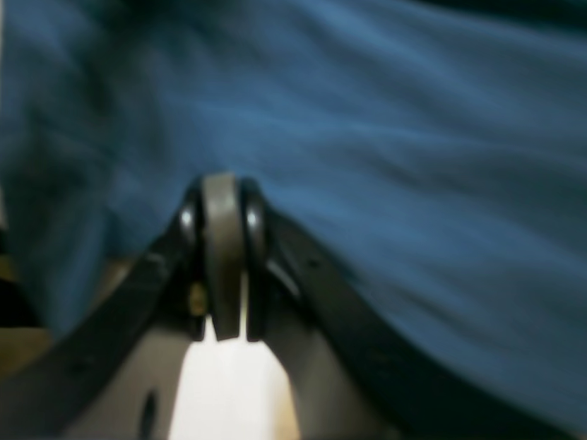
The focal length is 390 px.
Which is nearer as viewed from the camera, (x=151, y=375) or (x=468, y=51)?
(x=151, y=375)

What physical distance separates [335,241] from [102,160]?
0.156 metres

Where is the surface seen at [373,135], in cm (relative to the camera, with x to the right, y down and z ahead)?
(3.5, -3.8, 18.3)

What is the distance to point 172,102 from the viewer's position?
0.224 meters

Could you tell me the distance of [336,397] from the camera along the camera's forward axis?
0.062m

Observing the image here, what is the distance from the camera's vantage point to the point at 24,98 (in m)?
0.261

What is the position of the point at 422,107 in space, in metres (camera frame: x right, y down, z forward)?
(0.055, -0.049, 0.182)

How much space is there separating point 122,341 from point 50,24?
30.5 cm

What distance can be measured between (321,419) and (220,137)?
168 millimetres

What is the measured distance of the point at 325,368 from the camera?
64mm

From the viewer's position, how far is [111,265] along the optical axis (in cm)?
21.7

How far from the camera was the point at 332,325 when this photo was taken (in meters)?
0.065

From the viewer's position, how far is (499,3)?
0.175 m

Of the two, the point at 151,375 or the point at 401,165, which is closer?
the point at 151,375

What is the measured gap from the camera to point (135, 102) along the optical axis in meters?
0.233

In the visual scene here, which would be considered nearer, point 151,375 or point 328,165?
point 151,375

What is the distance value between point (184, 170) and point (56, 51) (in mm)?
150

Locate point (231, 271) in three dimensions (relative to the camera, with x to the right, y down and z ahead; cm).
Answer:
(-1.5, 1.2, 9.2)

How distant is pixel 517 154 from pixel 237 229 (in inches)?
5.09

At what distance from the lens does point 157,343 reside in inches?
2.65

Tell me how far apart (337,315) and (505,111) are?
14.4cm
